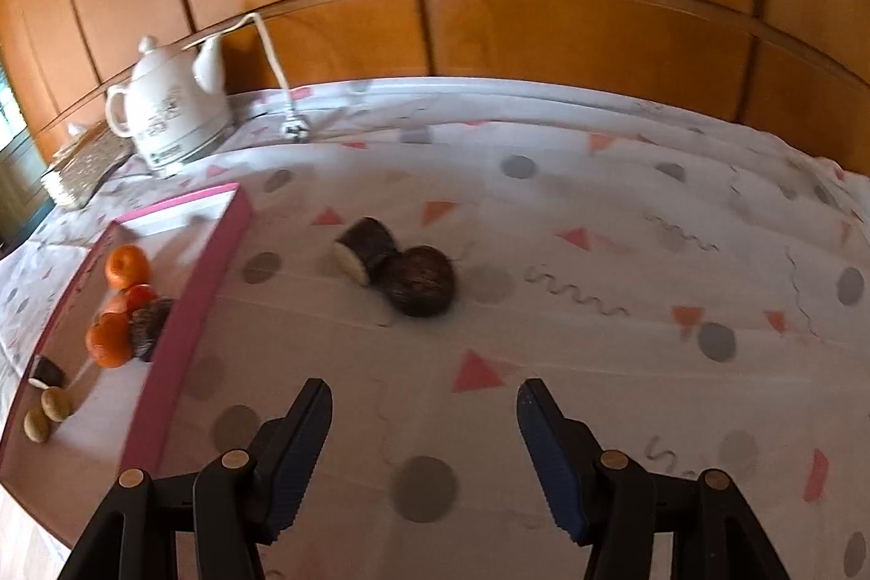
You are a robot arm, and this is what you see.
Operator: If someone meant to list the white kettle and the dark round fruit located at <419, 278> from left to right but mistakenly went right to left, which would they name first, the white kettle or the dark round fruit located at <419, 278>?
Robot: the dark round fruit
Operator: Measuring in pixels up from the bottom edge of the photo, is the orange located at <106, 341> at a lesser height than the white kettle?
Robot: yes
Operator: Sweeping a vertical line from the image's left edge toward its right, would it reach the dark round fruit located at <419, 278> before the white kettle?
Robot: no
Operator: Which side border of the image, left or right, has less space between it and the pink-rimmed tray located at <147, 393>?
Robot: left
